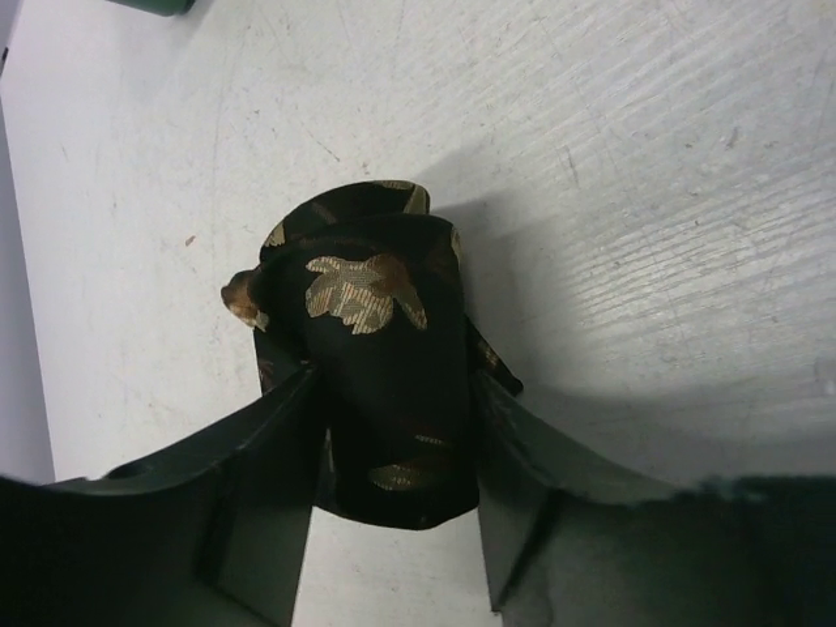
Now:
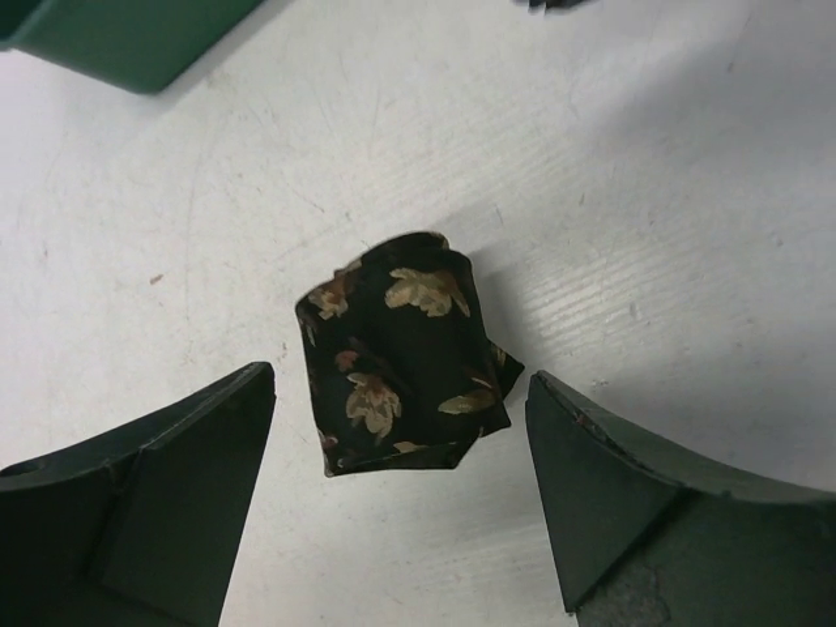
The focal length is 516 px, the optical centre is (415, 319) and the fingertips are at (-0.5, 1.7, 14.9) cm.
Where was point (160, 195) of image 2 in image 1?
[191, 140]
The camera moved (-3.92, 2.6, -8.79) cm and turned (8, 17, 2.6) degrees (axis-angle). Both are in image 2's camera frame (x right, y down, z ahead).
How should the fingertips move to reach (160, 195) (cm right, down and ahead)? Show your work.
In image 1: (191, 140)
Lens distortion: small
Corrected for the turn = (191, 140) rotated by (-8, -17, -2.6) degrees = (-18, 206)
Shift in x = -18 - 160 = -178 px
Pixels from centre = -18 - 415 = -433 px
Depth = (focal length * move right - pixels from centre * move ahead) / shift = (516 * (-3.92) - (-433) * (-8.79)) / (-178) = (-2022.72 - 3806.07) / (-178) = -5828.79 / (-178) = 32.7 cm
Right of the camera ≈ -16.4 cm
Down from the camera ≈ -8.0 cm
Offset = (right, down, depth) - fingertips = (-16.4, -8.0, 32.7) - (-0.5, 1.7, 14.9) = (-15.9, -9.7, 17.8) cm
Would closing now pinch that exact spot? no
